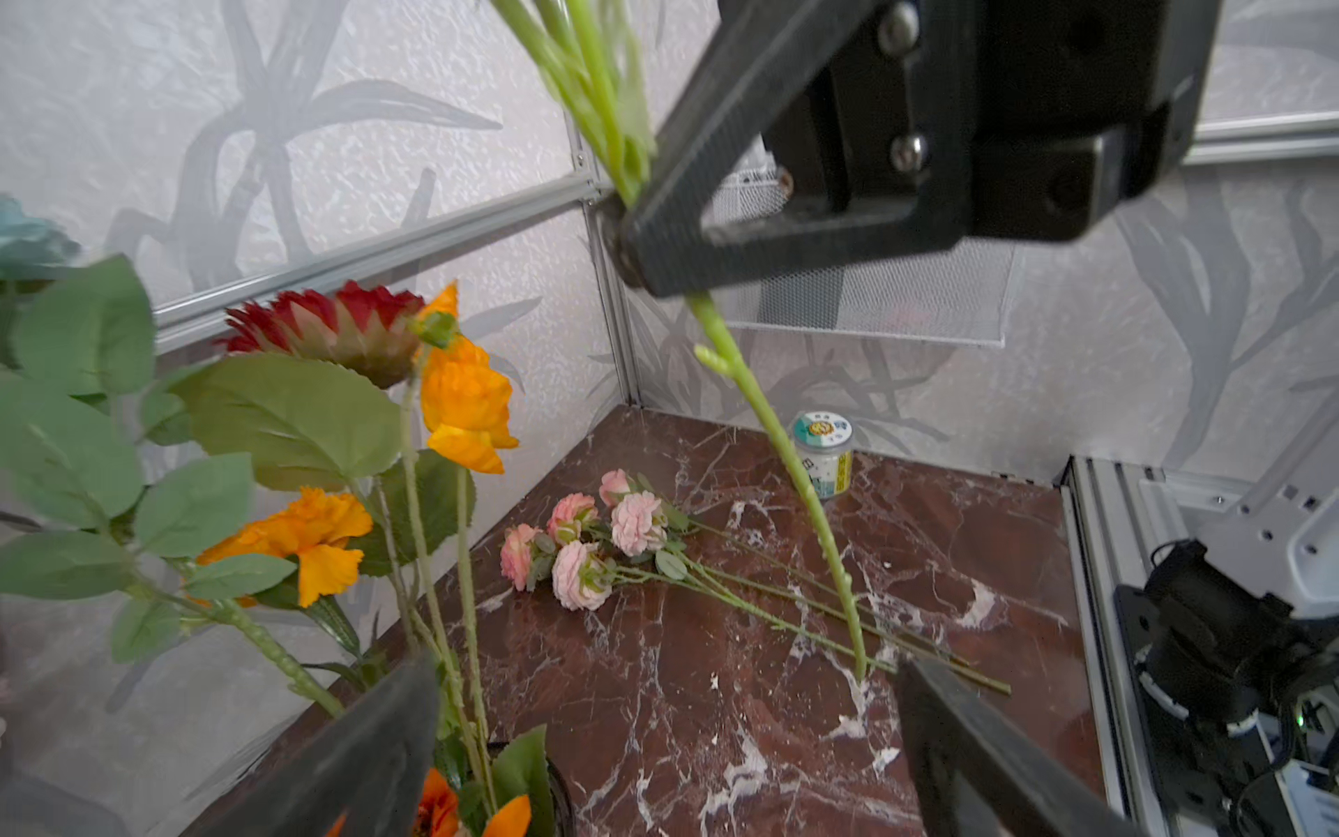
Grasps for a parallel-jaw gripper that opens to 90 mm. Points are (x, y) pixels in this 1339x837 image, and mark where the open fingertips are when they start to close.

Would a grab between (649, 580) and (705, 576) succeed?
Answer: Yes

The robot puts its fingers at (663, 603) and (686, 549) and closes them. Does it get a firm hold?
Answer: Yes

